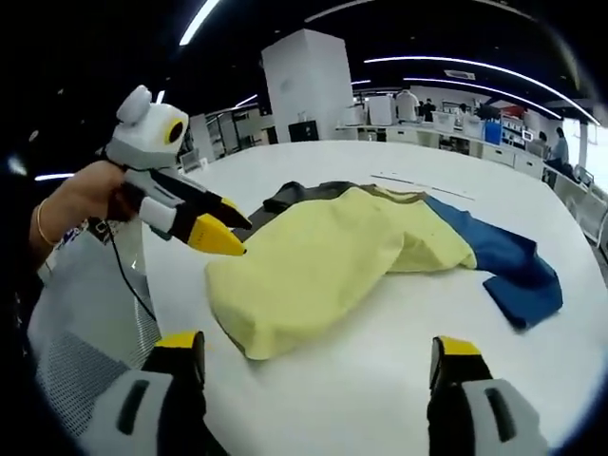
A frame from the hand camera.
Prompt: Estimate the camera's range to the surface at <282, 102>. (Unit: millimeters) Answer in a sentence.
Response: The surface at <282, 102> sits about 2577 mm away.

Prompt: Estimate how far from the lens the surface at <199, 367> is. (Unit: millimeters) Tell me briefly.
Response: About 70 mm.

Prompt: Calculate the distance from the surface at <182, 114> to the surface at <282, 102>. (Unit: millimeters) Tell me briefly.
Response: roughly 3264 mm

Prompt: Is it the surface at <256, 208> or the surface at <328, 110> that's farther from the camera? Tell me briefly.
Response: Probably the surface at <328, 110>.

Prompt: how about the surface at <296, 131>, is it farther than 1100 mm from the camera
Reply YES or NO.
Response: YES

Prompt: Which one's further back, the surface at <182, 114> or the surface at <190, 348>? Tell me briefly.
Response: the surface at <182, 114>

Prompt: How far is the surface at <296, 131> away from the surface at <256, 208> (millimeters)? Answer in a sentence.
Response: The distance is about 2608 mm.

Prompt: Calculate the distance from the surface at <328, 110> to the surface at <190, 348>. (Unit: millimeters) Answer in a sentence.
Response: My estimate is 3082 mm.

